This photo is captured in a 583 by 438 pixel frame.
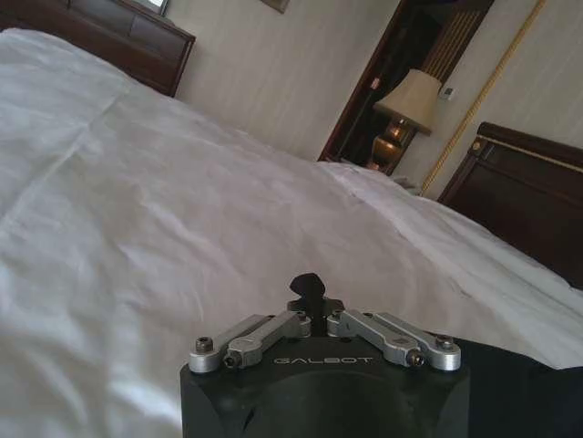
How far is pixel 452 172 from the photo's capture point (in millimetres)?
2241

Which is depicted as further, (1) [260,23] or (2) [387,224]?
(1) [260,23]

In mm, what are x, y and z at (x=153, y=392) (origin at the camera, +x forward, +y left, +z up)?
(237, 93, -112)

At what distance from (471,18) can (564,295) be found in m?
2.270

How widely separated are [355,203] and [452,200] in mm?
1246

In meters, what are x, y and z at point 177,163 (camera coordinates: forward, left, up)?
(0.648, 0.210, 0.109)

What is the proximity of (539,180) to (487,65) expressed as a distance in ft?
3.045

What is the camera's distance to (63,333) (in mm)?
239

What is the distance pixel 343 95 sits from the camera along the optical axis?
11.723ft

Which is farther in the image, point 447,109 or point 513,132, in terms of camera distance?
point 447,109

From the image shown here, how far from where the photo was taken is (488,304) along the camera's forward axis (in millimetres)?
807

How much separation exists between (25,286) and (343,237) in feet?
1.847

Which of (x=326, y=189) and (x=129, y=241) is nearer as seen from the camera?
(x=129, y=241)

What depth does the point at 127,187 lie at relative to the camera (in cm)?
46.2

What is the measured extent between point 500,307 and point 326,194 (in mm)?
503

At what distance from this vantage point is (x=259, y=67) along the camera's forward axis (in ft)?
10.554

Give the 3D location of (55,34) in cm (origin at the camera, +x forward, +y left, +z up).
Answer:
(228.1, 152.8, 121.7)

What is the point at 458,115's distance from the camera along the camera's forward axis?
2321 millimetres

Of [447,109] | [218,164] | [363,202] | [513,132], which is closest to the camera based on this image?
[218,164]

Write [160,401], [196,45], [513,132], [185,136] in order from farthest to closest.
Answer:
1. [196,45]
2. [513,132]
3. [185,136]
4. [160,401]

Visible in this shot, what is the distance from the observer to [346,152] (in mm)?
3711

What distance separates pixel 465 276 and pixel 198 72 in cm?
290.7

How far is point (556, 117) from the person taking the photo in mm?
1789
